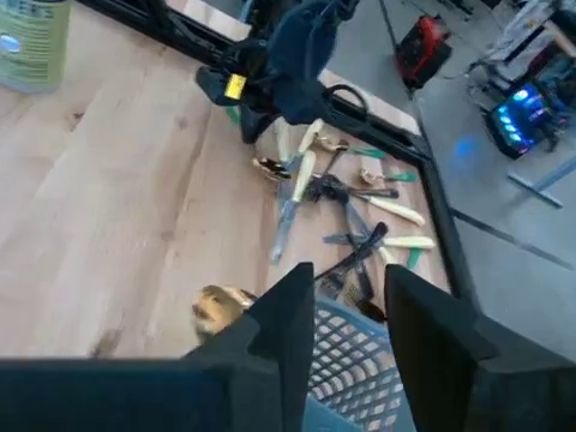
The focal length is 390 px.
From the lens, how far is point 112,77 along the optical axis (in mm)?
490

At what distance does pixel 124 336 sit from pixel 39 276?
3.24 inches

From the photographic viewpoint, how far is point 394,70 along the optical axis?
9.990ft

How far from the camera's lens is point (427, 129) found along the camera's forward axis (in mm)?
2750

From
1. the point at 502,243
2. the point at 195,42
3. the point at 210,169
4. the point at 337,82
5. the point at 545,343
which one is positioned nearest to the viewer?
the point at 210,169

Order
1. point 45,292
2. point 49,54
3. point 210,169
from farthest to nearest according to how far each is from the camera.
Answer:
point 210,169, point 49,54, point 45,292

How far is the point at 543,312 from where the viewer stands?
2086mm

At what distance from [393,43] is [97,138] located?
3507mm

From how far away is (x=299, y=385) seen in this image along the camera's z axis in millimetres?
75

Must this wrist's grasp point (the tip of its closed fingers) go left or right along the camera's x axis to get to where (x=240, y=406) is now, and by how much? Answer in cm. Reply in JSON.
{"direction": "left", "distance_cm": 2.3}

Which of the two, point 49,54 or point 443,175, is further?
point 443,175

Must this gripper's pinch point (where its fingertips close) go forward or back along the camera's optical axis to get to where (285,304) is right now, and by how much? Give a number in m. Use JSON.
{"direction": "back", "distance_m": 0.030}

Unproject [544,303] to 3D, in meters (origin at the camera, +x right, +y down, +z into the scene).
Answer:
(1.488, 0.506, 2.152)

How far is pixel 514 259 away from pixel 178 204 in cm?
237.3

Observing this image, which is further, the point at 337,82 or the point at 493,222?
the point at 493,222

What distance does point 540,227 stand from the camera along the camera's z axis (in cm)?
272.8

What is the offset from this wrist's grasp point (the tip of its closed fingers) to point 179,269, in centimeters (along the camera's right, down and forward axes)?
(-12.3, 3.4, 27.8)

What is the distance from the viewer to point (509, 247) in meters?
2.323

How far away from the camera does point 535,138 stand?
3.169 meters

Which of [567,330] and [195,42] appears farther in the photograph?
[567,330]

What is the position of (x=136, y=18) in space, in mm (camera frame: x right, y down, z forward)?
(-212, -277, 558)

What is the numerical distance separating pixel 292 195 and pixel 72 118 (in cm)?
26.4

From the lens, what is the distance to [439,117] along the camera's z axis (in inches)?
117.49

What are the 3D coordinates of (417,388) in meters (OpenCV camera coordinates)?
(0.027, 0.036, 0.080)

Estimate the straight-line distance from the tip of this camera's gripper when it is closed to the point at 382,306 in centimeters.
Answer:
40.2

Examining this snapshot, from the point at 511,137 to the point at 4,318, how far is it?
373.8cm

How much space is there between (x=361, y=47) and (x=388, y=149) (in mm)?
2572
